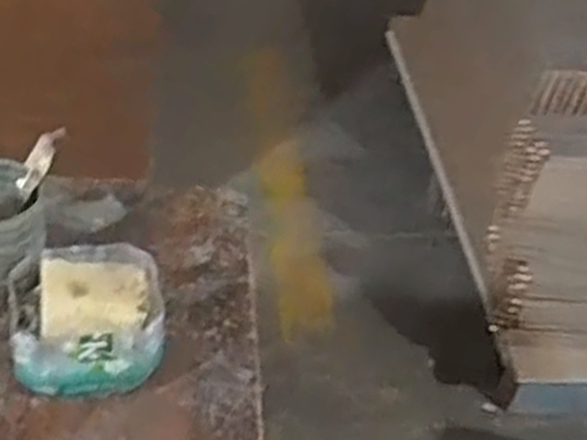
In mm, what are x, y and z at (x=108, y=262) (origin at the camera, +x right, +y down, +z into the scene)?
(-123, 28, 621)

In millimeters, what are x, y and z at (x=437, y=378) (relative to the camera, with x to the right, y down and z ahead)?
(240, 264, 1613)

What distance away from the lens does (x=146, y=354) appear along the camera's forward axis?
596 millimetres

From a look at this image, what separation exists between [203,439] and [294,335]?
3.561 feet

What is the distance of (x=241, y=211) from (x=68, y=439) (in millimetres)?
250

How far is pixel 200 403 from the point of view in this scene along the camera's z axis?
633 millimetres

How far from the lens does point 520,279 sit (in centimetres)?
146.6

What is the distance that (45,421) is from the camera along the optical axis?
1.976ft

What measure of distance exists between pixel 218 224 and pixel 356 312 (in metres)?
0.977

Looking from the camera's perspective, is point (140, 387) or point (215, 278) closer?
point (140, 387)

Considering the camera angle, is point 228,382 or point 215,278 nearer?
point 228,382

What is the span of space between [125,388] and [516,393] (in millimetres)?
1009

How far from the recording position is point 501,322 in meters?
1.489

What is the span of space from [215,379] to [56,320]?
12.4 cm

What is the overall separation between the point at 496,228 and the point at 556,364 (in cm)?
23.3

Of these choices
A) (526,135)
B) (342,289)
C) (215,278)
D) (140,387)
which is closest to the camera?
(140,387)

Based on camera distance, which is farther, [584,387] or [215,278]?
[584,387]

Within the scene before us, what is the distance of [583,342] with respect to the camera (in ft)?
4.927

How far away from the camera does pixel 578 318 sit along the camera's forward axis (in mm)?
1490

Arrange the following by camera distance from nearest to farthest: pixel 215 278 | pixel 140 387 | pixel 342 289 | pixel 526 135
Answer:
pixel 140 387
pixel 215 278
pixel 526 135
pixel 342 289

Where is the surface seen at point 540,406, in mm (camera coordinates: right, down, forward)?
(386, 293, 1528)

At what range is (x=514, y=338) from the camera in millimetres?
1492

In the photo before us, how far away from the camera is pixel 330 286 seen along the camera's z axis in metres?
1.694
